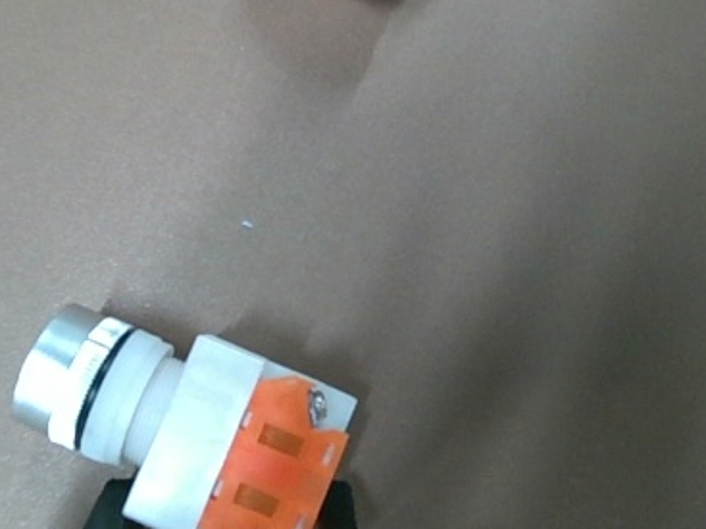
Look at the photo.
From the viewpoint of this photo, pixel 649,54 is 7.4 inches away.
From the viewpoint of this photo, pixel 93,226 is 6.7 inches away.
From the viewpoint of this photo, pixel 356,252 is 6.9 inches away.
From the viewpoint of this photo, pixel 453,91 is 7.2 inches away.
